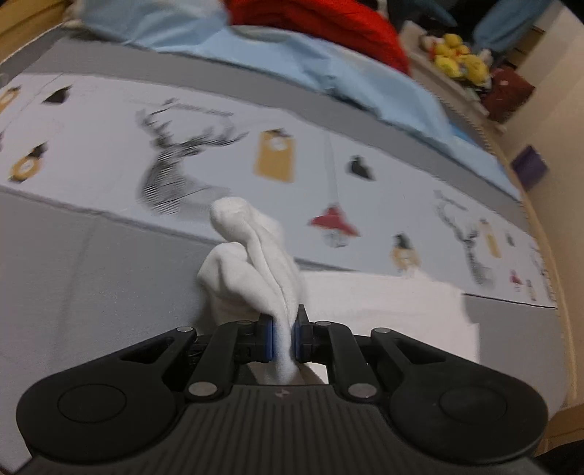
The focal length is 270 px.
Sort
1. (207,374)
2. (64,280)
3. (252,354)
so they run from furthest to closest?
(64,280)
(252,354)
(207,374)

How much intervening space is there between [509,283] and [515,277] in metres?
0.073

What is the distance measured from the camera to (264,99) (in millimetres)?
496

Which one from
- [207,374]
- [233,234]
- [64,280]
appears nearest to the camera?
[207,374]

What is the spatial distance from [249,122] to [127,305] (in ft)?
1.162

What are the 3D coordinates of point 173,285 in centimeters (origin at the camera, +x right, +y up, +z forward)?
(-11.6, -4.3, 26.4)

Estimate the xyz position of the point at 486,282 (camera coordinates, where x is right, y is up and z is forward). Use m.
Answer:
(0.448, -0.084, 0.480)

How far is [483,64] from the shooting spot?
932mm

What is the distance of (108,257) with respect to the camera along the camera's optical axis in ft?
0.816

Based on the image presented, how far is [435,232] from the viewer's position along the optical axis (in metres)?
0.481

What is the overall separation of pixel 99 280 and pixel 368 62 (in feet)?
2.469

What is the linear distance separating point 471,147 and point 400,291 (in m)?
0.911

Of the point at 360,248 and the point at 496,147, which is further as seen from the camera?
the point at 496,147

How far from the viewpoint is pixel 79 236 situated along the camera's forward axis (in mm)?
244

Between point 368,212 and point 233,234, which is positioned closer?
point 233,234

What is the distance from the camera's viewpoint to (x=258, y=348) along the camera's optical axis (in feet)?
0.325

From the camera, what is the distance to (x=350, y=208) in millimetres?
418

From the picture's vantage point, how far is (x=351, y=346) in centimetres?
8.5

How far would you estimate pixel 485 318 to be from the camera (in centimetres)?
42.3

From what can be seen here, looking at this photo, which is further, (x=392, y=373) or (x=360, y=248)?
(x=360, y=248)

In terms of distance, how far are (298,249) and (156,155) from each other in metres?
0.236

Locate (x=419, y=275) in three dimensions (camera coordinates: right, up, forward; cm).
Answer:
(21.6, -5.0, 39.8)
